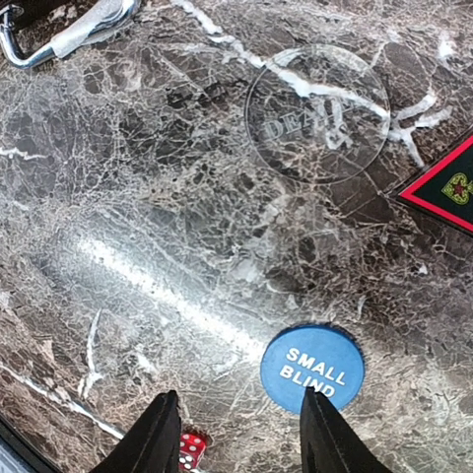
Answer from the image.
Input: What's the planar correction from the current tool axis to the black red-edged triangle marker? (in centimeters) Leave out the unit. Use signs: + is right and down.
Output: (8.9, -5.6)
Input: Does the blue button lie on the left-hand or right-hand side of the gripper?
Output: right
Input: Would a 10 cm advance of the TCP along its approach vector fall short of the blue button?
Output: nope
